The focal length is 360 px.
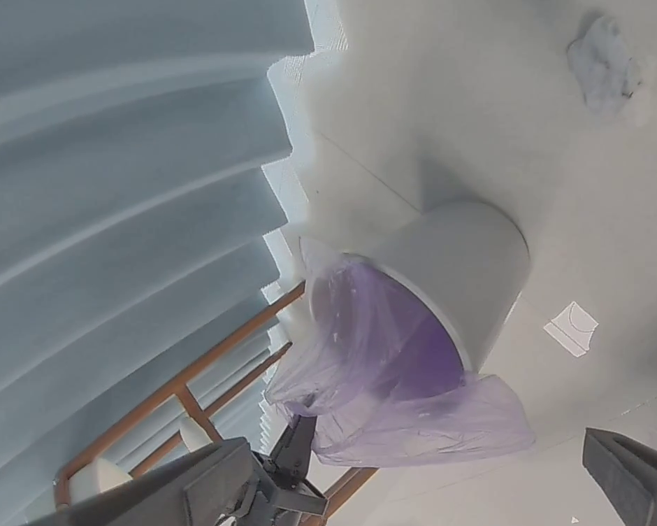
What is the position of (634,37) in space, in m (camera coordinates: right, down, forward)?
(0.294, -0.238, 0.244)

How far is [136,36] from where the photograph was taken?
36.4cm

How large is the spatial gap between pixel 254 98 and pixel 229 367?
0.827 m

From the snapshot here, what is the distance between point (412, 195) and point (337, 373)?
35.3 centimetres

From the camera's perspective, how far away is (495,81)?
1.261ft

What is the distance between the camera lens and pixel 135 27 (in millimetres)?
362

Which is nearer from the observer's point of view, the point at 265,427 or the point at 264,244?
the point at 264,244

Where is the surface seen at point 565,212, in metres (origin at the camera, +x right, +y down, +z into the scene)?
(0.292, -0.066, 0.386)

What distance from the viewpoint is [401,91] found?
492 mm

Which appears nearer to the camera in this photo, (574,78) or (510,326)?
(574,78)

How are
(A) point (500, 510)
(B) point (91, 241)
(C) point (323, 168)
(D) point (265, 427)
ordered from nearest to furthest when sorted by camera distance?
(B) point (91, 241) → (C) point (323, 168) → (A) point (500, 510) → (D) point (265, 427)

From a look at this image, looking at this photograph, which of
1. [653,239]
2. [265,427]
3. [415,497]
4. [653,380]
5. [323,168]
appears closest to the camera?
[653,239]

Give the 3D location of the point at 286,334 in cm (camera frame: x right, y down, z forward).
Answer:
(-14.0, 22.9, 118.4)

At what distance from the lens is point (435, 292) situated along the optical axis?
12.15 inches

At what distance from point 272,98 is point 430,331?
0.521 metres

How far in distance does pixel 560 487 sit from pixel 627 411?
31.8cm

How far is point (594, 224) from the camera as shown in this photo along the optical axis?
36.2 centimetres

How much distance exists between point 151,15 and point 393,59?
32.1 cm

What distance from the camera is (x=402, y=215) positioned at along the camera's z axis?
0.596 meters

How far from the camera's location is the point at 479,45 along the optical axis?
37.8 centimetres

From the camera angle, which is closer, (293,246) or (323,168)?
(323,168)

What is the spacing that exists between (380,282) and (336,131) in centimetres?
39.6

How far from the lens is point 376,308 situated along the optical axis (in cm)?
30.7
